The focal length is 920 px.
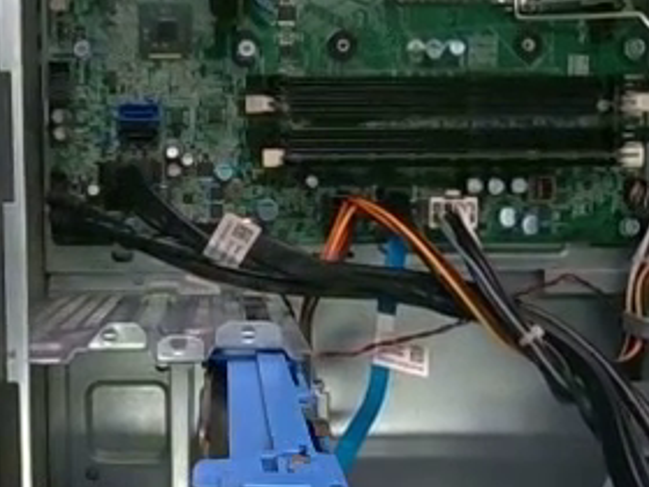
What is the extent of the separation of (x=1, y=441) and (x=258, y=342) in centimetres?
7.0

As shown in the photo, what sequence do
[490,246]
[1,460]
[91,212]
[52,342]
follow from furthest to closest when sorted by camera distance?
[490,246] → [91,212] → [52,342] → [1,460]

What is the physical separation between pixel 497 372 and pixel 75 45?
0.741 feet

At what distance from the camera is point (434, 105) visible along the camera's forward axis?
1.233ft

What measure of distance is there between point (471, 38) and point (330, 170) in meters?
0.08

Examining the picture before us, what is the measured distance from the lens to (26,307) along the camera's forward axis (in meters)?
0.22

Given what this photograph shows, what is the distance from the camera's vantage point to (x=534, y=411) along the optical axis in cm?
41.4

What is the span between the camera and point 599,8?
385mm

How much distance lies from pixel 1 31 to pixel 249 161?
6.52 inches

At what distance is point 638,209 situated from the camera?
391 mm

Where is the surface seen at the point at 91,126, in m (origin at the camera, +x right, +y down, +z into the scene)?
(-0.094, -0.047, 0.364)

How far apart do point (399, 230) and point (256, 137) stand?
7.2 cm

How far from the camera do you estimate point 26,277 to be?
222 mm

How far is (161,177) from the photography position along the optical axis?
0.37 meters

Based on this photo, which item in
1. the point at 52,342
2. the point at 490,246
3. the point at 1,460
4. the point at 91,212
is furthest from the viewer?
the point at 490,246

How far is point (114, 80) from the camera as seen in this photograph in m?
0.36

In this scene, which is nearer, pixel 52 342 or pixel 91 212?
pixel 52 342

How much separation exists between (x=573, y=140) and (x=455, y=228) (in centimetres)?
7.0

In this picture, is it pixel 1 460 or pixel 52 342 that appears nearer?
pixel 1 460

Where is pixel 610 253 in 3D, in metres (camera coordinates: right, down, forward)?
(0.118, 0.005, 0.398)

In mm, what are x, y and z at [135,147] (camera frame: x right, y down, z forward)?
(-76, -39, 367)

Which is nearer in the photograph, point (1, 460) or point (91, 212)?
point (1, 460)

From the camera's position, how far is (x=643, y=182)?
0.39 metres
